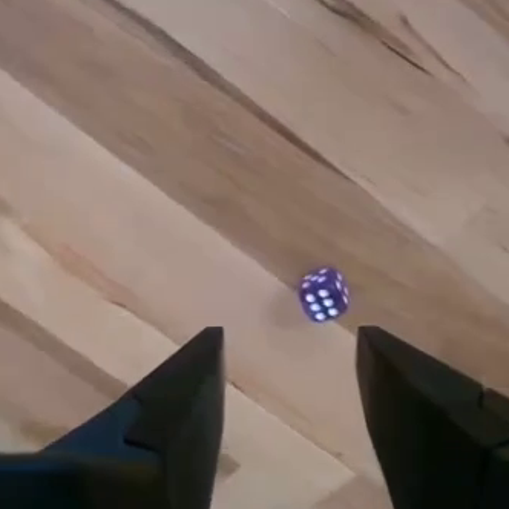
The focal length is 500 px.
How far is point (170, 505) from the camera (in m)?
0.061
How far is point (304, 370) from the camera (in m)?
0.202
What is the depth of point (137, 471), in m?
0.049
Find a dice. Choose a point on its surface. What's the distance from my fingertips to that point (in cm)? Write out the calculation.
Where the fingertips would meet: pixel (299, 343), depth ~ 10.9 cm
Dice: pixel (324, 292), depth ~ 17.5 cm
Ahead = object depth - fingertip depth = 17.5 - 10.9 = 6.6 cm
Right of the fingertips ~ 1.5 cm
Down from the fingertips ~ -0.7 cm
Straight-line distance = sqrt(ahead**2 + right**2 + down**2) = sqrt(6.6**2 + 1.5**2 + (-0.7)**2) = 6.8 cm
